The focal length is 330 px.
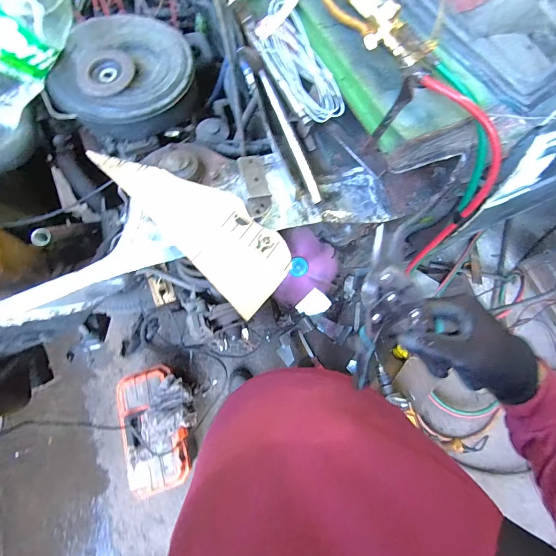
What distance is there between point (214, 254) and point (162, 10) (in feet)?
2.673

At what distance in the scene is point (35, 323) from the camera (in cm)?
60.3

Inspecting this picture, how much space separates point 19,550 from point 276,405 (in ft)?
5.021

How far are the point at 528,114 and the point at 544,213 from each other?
4.926 ft

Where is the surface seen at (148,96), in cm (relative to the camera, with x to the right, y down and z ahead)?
(-22.7, -32.4, 56.3)

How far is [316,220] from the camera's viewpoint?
54.1cm

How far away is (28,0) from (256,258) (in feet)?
1.761

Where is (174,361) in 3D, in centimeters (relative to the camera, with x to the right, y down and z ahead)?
(-43.4, 33.9, 149.3)

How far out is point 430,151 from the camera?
501 mm

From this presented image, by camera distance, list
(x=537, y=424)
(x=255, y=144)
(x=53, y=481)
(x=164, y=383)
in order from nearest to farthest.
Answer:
(x=537, y=424)
(x=255, y=144)
(x=164, y=383)
(x=53, y=481)

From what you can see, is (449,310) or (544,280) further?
(544,280)

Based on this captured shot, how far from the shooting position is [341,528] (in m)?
0.251

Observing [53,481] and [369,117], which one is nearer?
[369,117]

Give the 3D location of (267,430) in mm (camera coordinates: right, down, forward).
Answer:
(-10, 174, 412)

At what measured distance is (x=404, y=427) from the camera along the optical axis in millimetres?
353

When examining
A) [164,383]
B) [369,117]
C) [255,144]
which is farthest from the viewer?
[164,383]

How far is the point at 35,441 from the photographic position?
4.760ft

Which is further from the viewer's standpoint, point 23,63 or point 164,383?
point 164,383

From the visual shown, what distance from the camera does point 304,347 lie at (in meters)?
1.463

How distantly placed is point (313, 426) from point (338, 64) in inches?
21.17

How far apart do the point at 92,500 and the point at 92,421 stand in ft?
0.909

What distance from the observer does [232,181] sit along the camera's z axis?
21.40 inches

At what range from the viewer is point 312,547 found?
0.246 m
